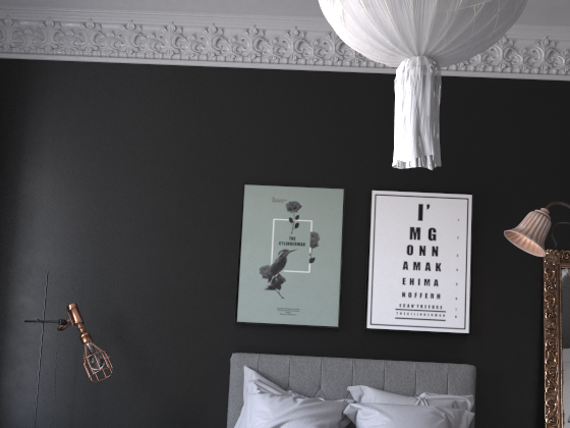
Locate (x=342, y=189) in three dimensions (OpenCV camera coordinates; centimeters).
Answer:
(44, -19, 691)

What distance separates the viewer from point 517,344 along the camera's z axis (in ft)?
22.0

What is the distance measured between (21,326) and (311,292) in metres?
2.22

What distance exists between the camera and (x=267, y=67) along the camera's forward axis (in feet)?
23.4

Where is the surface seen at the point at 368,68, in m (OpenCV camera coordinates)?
(0.65, -1.12, 7.10)

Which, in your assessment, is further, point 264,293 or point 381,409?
point 264,293

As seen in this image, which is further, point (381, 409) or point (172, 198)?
point (172, 198)

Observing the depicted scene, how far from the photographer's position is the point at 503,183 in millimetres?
6948

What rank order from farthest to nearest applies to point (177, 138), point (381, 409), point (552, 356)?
1. point (177, 138)
2. point (552, 356)
3. point (381, 409)

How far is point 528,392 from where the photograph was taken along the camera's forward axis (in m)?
6.64

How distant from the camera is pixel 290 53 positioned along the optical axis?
711 centimetres

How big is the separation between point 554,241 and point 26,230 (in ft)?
12.8

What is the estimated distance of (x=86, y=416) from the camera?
6.64 metres

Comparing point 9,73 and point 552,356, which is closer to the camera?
point 552,356

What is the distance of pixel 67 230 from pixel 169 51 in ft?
5.26

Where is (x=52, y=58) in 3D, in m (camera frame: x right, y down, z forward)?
(-1.83, -1.22, 7.16)

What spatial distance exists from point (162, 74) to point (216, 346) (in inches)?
85.6

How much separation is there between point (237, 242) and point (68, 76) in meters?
1.88

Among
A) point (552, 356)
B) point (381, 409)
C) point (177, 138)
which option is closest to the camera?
point (381, 409)

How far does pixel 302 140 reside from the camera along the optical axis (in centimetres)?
703

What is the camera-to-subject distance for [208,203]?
6947mm

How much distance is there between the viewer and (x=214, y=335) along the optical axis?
675 cm

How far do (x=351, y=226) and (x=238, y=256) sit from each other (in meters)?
0.89
